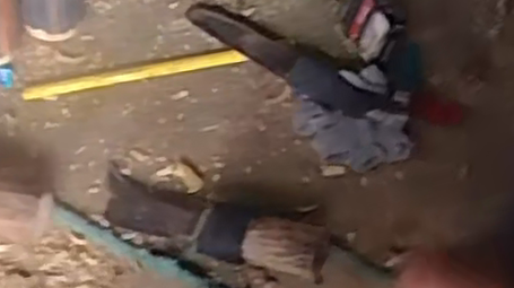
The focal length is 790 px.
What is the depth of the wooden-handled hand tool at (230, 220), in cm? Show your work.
Edge pixels: (108, 196), (326, 258)
Actual size across the view ≈ 20.7 cm
Size in pixels = √((326 - 108)² + (258 - 196)²) = 227 px
Distance = focal length × actual size / size in pixels = 790 × 20.7 / 227 = 72.0 cm
